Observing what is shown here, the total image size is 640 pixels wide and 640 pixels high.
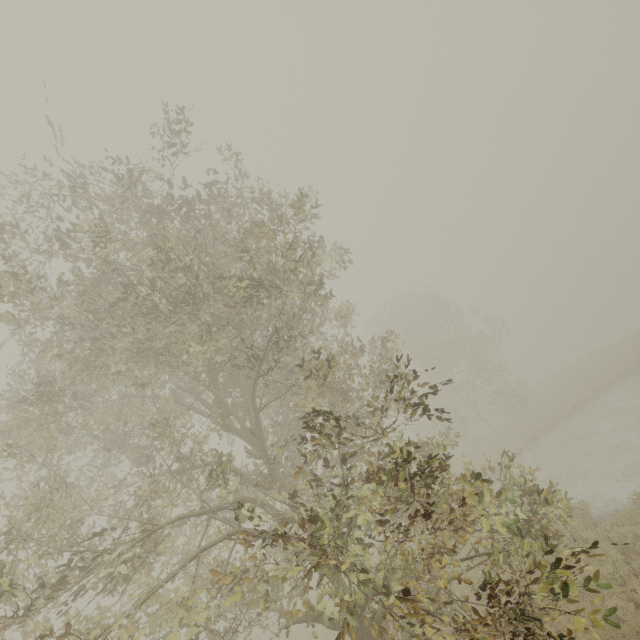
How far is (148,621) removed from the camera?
4.33 meters

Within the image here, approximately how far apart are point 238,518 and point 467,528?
2678 millimetres

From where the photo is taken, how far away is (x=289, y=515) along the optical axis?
6320mm

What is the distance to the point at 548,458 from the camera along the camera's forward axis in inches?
774

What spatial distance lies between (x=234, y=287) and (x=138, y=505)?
474 cm

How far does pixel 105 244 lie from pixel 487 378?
93.7 feet

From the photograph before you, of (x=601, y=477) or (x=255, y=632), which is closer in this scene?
(x=601, y=477)

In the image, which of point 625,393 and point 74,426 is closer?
point 74,426

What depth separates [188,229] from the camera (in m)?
7.67

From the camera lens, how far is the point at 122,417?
23.6 feet

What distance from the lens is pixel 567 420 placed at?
23.7m

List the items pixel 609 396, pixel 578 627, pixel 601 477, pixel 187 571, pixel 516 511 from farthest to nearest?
pixel 609 396 → pixel 601 477 → pixel 516 511 → pixel 187 571 → pixel 578 627

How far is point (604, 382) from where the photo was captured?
998 inches

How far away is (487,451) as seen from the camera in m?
29.1

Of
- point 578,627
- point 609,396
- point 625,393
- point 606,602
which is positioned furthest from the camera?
point 609,396

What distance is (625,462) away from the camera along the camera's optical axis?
1401 centimetres

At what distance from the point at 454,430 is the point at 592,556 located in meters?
29.3

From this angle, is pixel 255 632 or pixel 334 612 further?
pixel 255 632

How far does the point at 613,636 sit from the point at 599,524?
14.2 ft
